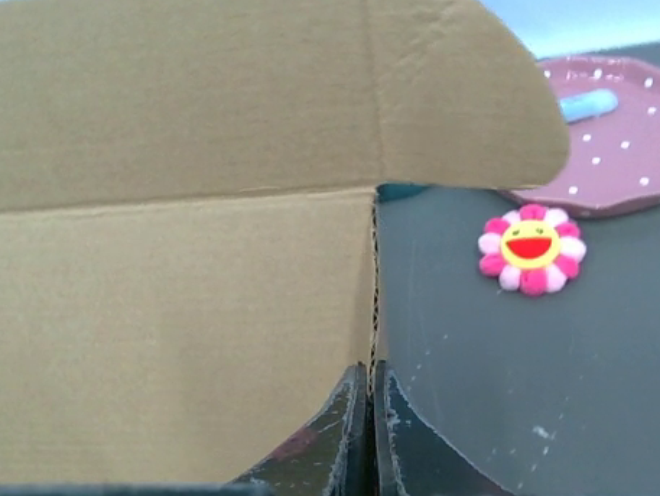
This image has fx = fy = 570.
**If an object at the centre and the dotted plate at pixel (636, 155) were listed from right to left, would the dotted plate at pixel (636, 155) be listed before or after the centre object?**
before

**Does dragging the dotted plate at pixel (636, 155) leftward take it away from the middle of the image?**
no

